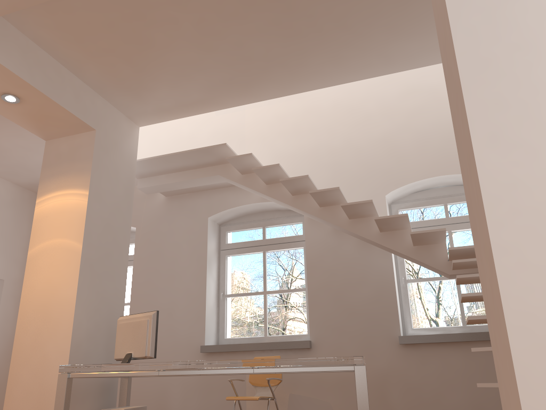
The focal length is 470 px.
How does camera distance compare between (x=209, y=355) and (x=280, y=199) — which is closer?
(x=280, y=199)

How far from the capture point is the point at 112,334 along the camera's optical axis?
15.0ft

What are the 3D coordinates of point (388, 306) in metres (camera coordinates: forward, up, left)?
(5.12, -1.09, -1.25)

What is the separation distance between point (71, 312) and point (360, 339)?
2920 mm

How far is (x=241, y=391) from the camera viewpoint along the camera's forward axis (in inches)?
211

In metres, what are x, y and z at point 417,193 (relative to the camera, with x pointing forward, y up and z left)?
(5.77, 0.14, -1.77)

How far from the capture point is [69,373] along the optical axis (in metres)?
3.53

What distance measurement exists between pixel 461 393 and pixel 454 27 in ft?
13.6

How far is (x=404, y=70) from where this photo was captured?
458cm

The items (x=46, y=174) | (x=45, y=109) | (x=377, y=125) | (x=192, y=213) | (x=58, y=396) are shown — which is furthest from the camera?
(x=192, y=213)

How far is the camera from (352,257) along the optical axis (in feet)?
17.8

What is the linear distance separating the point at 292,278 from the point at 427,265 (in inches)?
139

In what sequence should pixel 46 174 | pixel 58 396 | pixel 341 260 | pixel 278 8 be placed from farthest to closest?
1. pixel 341 260
2. pixel 46 174
3. pixel 278 8
4. pixel 58 396

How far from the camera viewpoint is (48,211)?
181 inches

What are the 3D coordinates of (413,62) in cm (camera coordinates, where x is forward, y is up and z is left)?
(446, 135, -133)

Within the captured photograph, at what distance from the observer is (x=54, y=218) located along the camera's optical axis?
4540 millimetres

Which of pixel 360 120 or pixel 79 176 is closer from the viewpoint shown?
pixel 79 176

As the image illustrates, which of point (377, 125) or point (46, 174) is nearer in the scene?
point (46, 174)

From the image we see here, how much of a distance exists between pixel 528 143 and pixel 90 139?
4255 millimetres

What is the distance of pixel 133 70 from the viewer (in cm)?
448

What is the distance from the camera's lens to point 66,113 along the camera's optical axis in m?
4.43

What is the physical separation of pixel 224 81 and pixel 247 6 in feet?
3.41

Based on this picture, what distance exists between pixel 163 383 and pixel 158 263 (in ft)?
4.91
